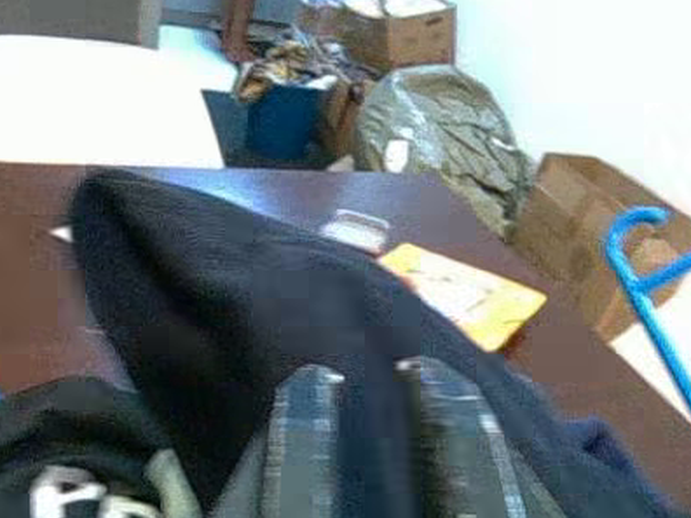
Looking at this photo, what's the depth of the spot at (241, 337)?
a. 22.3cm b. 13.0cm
b
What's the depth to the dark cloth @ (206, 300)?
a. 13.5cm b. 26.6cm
a
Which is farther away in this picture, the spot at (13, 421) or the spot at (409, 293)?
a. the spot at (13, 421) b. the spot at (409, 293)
a
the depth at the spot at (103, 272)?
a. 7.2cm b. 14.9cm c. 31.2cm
b
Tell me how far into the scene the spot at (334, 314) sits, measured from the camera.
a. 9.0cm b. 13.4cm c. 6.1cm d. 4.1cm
b
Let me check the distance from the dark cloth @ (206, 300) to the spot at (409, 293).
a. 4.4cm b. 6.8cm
a
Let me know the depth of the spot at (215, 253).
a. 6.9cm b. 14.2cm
b
